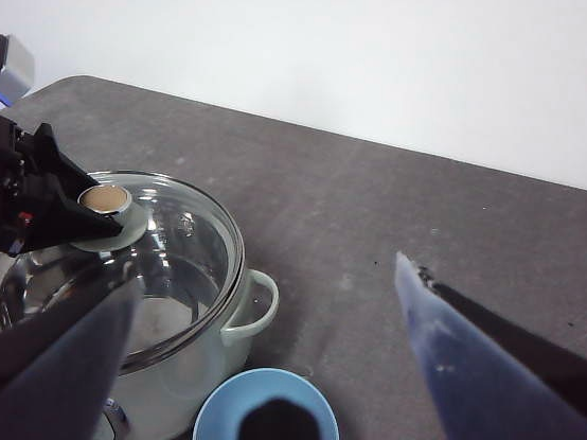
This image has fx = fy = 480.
How far the fingers are from the lid near [183, 238]?
Options: 165.1 centimeters | 39.2 centimeters | 19.1 centimeters | 80.4 centimeters
-> 39.2 centimeters
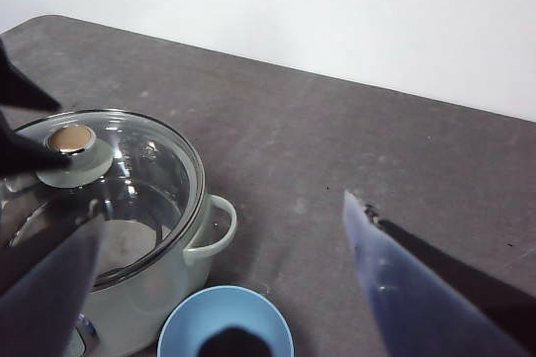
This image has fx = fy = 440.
How far the fingers are from the steamer near [191, 271]?
Options: 15.7 centimeters | 30.7 centimeters
-> 30.7 centimeters
